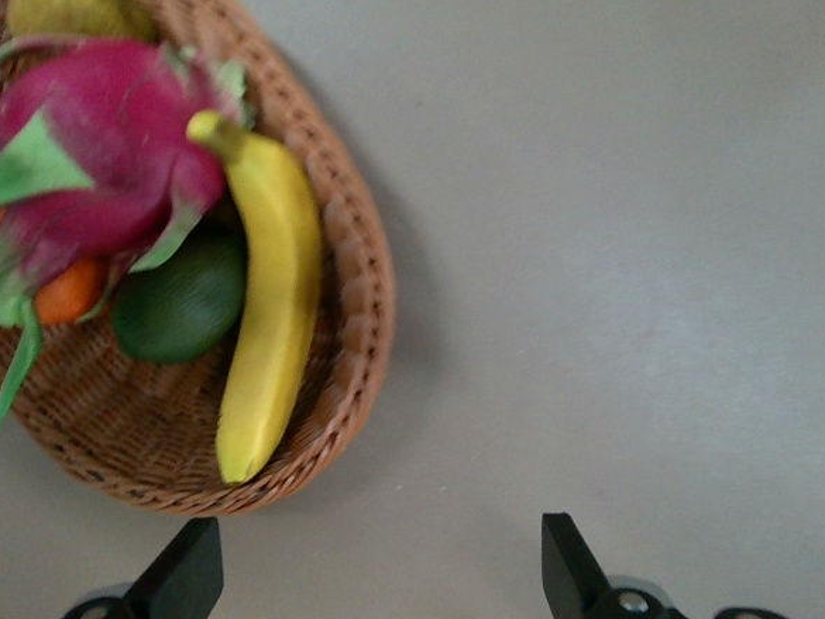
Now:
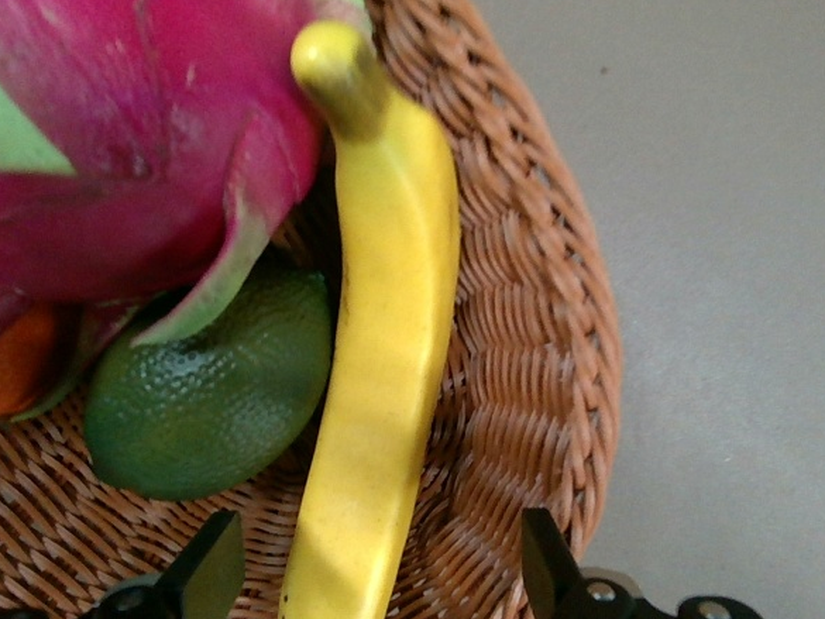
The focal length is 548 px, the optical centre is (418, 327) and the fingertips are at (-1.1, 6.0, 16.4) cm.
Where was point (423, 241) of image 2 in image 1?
[280, 215]
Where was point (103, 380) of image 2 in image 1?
[120, 296]
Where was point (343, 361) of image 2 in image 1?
[250, 283]
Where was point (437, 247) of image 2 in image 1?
[290, 217]
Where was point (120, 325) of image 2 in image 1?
[128, 265]
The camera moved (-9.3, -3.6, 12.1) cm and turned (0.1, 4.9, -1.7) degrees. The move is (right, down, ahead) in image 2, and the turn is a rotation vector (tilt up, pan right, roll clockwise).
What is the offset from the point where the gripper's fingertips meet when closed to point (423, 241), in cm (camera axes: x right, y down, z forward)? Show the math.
In image 1: (280, 215)
Lens distortion: small
Without the rotation = (280, 215) rotated by (-0.1, -4.9, 1.7) degrees = (233, 208)
Shift in x = 233 - 423 = -190 px
Pixels from centre = 233 - 418 = -185 px
Depth = (focal length * move right - pixels from centre * move ahead) / shift = (548 * (-9.3) - (-185) * 12.1) / (-190) = (-5096.4 - (-2238.5)) / (-190) = -2857.9 / (-190) = 15.0 cm
Right of the camera = (x - centre x) * depth / focal length = (423 - 418) * 15.0 / 548 = 0.1 cm
Down from the camera = (y - centre y) * depth / focal length = (241 - 327) * 15.0 / 548 = -2.4 cm
From the fingertips = (right, down, depth) - fingertips = (0.1, -2.4, 15.0) - (-1.1, 6.0, 16.4) = (1.2, -8.4, -1.4) cm
Would the fingertips close on that exact spot? no
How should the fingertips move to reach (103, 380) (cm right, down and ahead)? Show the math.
In image 1: (120, 296)
Lens distortion: small
Without the rotation = (120, 296) rotated by (-0.1, -4.9, 1.7) degrees = (57, 285)
Shift in y = 285 - 380 = -95 px
Pixels from centre = 285 - 327 = -42 px
Depth = (focal length * move down - pixels from centre * move ahead) / shift = (548 * (-3.6) - (-42) * 12.1) / (-95) = (-1972.8 - (-508.2)) / (-95) = -1464.6 / (-95) = 15.4 cm
Right of the camera = (x - centre x) * depth / focal length = (103 - 418) * 15.4 / 548 = -8.9 cm
Down from the camera = (y - centre y) * depth / focal length = (380 - 327) * 15.4 / 548 = 1.5 cm
From the fingertips = (right, down, depth) - fingertips = (-8.9, 1.5, 15.4) - (-1.1, 6.0, 16.4) = (-7.8, -4.5, -1.0) cm
Would the fingertips close on that exact spot? no
